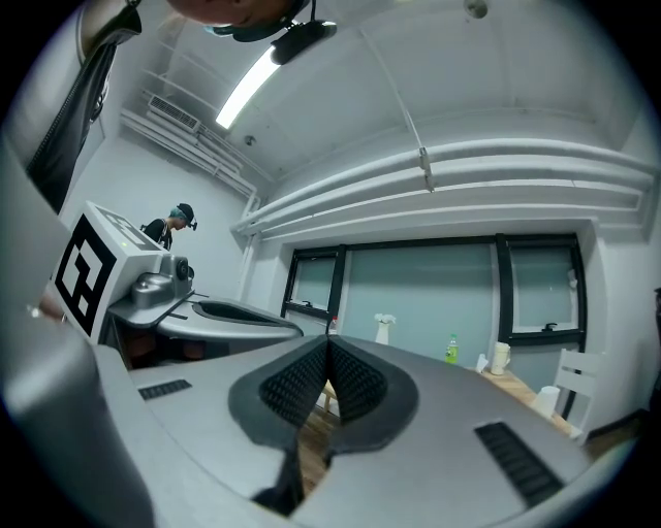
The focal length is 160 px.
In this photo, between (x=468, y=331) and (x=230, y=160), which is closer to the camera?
(x=468, y=331)

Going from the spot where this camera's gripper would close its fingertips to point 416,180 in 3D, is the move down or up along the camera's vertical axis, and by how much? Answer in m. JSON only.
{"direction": "up", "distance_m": 0.642}

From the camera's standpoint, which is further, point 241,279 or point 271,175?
point 271,175

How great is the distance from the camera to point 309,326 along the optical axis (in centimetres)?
193.7

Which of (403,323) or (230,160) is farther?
(230,160)

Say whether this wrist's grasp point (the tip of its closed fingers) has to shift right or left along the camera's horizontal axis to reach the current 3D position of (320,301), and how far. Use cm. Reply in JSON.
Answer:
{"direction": "left", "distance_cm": 14.8}

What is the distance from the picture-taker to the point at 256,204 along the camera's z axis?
2646mm

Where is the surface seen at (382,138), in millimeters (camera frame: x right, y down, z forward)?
(656, -1587, 1678)

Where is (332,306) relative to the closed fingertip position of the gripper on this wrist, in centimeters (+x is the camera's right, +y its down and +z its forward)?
(0.2, 49.4, 164.2)

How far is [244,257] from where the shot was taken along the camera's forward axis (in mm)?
2510

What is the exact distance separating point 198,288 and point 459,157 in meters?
3.314

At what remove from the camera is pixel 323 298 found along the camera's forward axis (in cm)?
197.3

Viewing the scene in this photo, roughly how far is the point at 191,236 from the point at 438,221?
10.337 ft

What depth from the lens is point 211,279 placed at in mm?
2130

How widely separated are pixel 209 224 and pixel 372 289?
2.669 m

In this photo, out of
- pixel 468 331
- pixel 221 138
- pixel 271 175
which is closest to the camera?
pixel 468 331

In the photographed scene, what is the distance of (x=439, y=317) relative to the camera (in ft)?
3.899

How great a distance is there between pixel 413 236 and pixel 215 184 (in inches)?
123.22

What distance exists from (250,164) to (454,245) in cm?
341.7

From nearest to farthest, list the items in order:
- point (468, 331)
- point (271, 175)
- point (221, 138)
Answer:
point (468, 331) → point (221, 138) → point (271, 175)

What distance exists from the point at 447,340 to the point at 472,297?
43.7 cm

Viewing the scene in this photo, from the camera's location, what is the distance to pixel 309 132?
6.125 ft

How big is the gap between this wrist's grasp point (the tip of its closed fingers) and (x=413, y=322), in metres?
1.522

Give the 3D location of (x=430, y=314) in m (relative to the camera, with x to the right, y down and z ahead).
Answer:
(0.895, 0.501, 1.245)

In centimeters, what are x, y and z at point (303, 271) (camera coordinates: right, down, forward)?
(-44.9, 18.6, 234.4)

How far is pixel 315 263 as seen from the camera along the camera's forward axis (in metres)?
2.236

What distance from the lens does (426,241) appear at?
55.63 inches
